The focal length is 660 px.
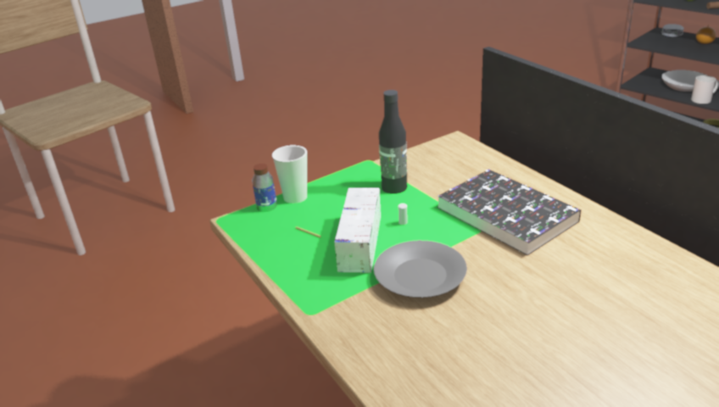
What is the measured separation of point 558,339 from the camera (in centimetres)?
105.9

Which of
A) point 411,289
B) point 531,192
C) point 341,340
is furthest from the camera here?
point 531,192

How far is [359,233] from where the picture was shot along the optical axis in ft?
4.017

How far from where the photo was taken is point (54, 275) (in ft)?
7.609

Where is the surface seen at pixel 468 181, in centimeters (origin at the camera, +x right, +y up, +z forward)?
(23.9, 4.9, 144.4)

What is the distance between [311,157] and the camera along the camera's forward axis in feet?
9.722

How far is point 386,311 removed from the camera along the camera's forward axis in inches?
45.00

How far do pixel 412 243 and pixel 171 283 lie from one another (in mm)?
1232

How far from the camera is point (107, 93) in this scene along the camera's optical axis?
2.524 m

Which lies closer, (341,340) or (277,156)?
(341,340)

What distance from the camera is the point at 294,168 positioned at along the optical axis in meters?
1.413

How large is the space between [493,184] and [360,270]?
1.259 ft

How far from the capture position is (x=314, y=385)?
1.810 meters

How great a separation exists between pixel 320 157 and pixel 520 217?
173.6 centimetres

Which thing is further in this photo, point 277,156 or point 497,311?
point 277,156

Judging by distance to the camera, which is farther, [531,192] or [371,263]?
[531,192]

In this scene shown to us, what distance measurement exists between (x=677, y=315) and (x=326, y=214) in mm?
701

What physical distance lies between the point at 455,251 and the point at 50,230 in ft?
6.340

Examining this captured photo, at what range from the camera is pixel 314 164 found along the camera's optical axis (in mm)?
2900

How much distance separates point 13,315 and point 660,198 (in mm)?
1960

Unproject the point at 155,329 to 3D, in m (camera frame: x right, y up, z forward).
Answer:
(-0.635, -0.392, 2.047)

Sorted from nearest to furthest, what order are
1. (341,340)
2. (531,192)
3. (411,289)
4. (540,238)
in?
(341,340) → (411,289) → (540,238) → (531,192)

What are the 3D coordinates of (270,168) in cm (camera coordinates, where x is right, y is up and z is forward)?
(-39.5, 15.5, 289.9)
